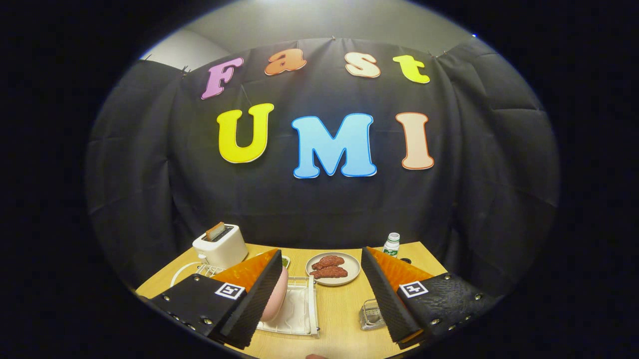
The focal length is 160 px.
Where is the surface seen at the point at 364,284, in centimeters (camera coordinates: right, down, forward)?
(13.7, 38.3, 44.7)

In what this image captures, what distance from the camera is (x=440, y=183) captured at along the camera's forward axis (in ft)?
2.128

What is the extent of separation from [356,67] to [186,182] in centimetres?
113.8

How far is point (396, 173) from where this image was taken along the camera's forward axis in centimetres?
65.4

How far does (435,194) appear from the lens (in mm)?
659

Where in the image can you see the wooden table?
(339, 309)

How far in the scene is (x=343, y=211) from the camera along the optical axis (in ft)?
2.286

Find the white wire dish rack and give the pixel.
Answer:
(299, 311)

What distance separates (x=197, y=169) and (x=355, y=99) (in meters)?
0.872

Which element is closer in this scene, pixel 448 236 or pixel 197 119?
pixel 197 119

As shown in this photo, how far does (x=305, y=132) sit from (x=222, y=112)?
469 millimetres

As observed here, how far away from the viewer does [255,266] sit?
106 millimetres

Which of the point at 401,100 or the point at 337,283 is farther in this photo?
the point at 401,100

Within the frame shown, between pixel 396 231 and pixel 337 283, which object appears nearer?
pixel 337 283

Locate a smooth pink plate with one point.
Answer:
(277, 299)

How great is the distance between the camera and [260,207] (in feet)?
2.320

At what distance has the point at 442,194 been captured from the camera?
0.658 metres

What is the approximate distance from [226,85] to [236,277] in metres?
0.991

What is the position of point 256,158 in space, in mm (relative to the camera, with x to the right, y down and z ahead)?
(-295, -140, 668)

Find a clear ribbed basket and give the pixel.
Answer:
[370, 315]

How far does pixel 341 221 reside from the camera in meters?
0.705
